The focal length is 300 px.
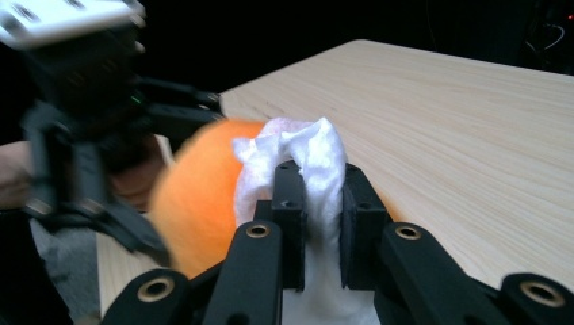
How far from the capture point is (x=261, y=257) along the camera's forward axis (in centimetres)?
5.9

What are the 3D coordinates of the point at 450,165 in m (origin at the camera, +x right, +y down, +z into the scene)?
(0.165, 0.004, 0.297)

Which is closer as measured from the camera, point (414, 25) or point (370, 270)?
point (370, 270)

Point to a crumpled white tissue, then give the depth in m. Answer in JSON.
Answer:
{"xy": [305, 163], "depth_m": 0.093}

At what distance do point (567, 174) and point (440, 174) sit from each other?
103 mm

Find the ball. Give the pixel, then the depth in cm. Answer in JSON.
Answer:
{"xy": [196, 197], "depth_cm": 11.5}

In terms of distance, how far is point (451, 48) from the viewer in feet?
4.892

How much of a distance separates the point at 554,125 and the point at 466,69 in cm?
17.6

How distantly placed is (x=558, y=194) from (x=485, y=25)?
4.936ft

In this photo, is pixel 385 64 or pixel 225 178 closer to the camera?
pixel 225 178

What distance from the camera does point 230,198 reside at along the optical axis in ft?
0.360

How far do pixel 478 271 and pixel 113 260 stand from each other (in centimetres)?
31.2

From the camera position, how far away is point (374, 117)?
39.6 centimetres

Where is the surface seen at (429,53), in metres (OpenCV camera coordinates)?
(0.262, -0.200, 0.537)

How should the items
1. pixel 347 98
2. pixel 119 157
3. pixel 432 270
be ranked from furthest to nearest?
pixel 347 98, pixel 119 157, pixel 432 270

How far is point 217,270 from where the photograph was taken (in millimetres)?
66

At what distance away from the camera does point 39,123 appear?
0.163 metres

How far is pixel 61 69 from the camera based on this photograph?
14.8cm

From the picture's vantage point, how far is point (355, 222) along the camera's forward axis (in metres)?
0.073
